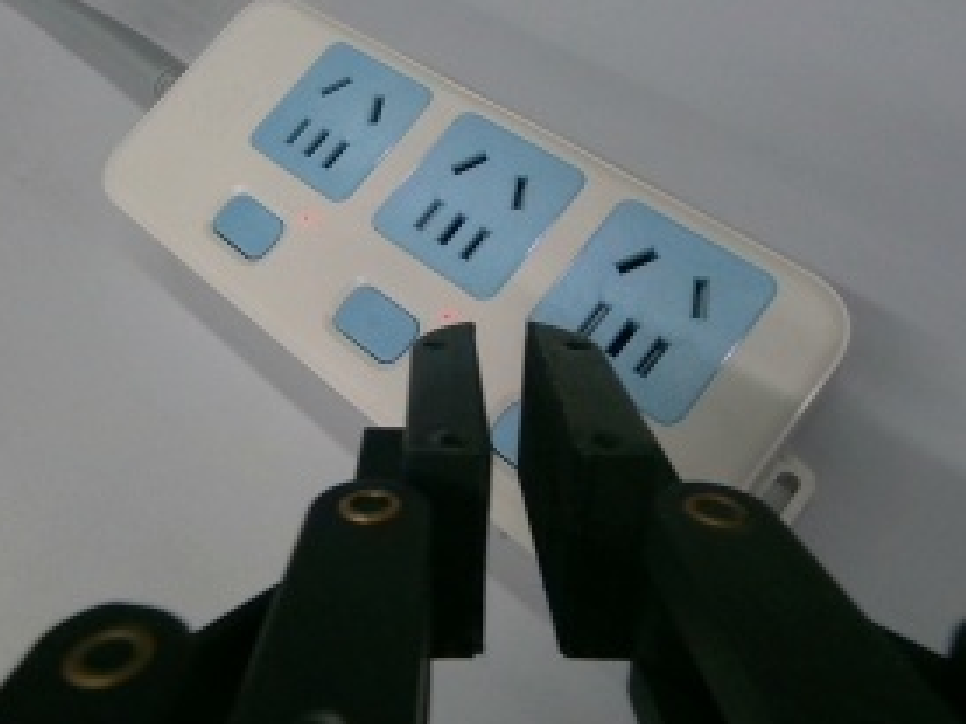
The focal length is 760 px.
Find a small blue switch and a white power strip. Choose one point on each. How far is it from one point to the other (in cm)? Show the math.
Small blue switch: pixel (376, 320), depth ≈ 15.5 cm
White power strip: pixel (379, 211), depth ≈ 16.3 cm
Gap across the image ≈ 2.3 cm
Depth gap = 16.3 - 15.5 = 0.8 cm
Distance = √(gap across the image² + depth gap²) = √(2.3² + 0.8²) = 2.4 cm
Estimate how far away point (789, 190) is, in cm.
17.1
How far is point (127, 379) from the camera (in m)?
0.201
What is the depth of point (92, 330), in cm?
21.0
